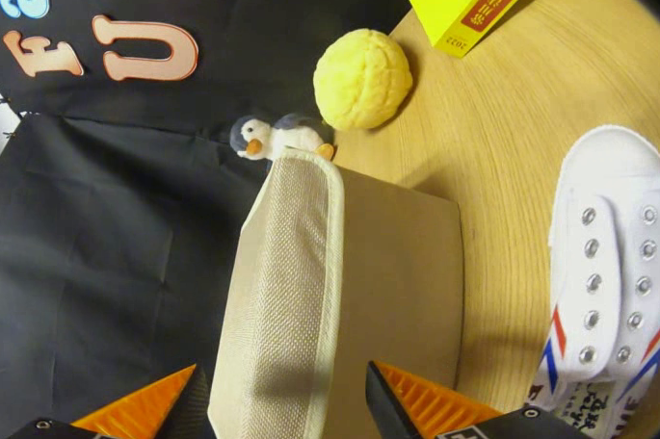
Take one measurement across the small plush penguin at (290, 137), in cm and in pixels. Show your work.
Actual size: about 18.4 cm
Endpoints: (230, 137), (324, 137)
Size in the image = 324 - 230 = 94 px
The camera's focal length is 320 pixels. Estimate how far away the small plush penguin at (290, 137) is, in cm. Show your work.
Depth = focal length * actual size / size in the image = 320 * 18.4 / 94 = 62.6 cm
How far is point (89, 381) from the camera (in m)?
0.827
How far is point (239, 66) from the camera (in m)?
0.694
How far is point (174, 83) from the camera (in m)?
0.781
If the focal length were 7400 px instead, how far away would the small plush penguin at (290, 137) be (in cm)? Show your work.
Depth = focal length * actual size / size in the image = 7400 * 18.4 / 94 = 1448.5 cm
